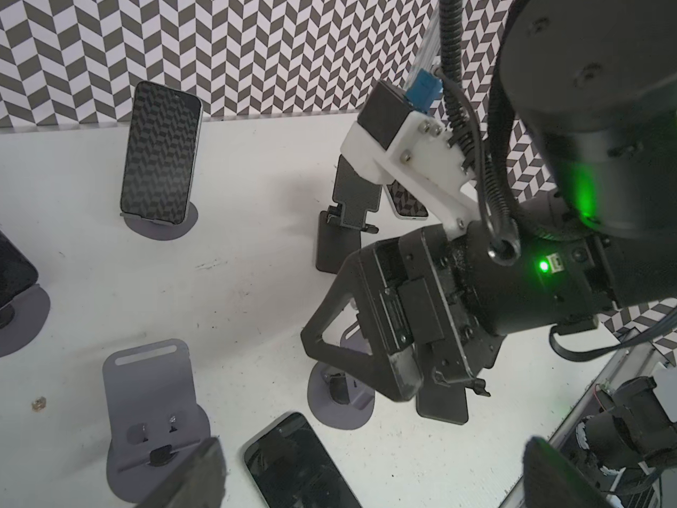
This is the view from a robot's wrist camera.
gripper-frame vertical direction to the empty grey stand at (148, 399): down
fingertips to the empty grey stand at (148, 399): 272 mm
